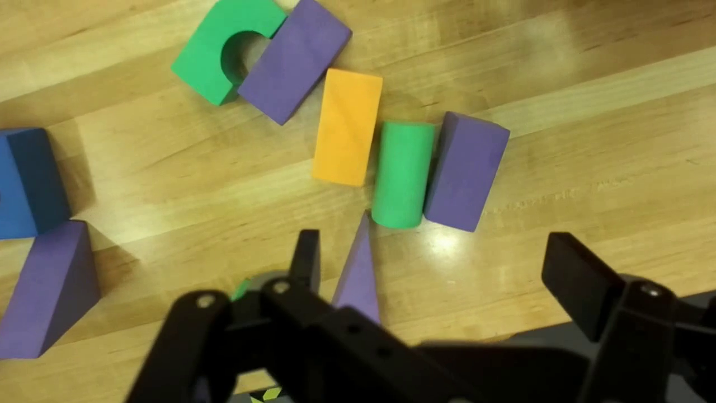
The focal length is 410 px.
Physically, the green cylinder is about 0.08 m in length.
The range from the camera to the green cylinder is 0.28 m.
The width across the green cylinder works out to 0.04 m.
